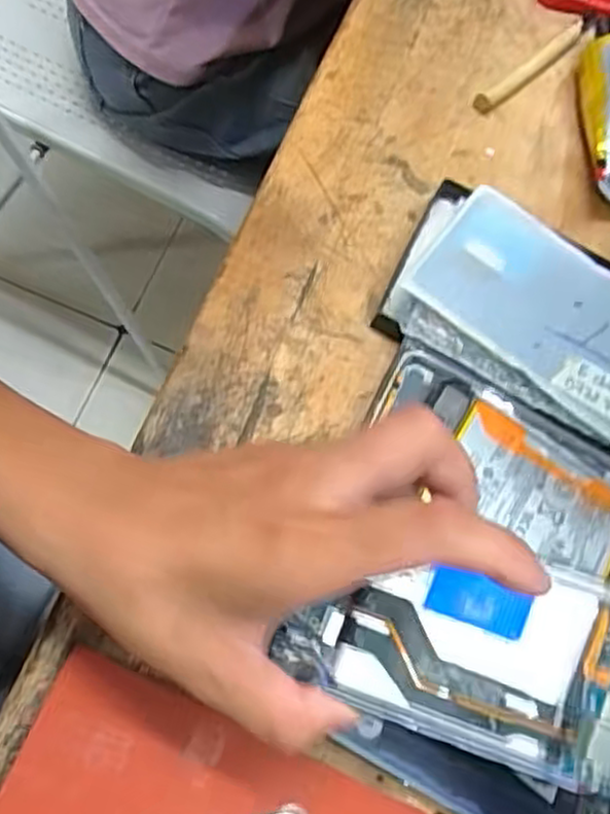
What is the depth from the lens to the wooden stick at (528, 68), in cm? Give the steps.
Edge pixels: (474, 110), (584, 30)
Real size across the view ≈ 8.8 cm
Size in pixels = √((584 - 474)² + (110 - 30)²) = 136 px
Focal length ≈ 750 px
Distance from the camera = focal length · real size / size in pixels = 750 · 8.8 / 136 = 48.5 cm
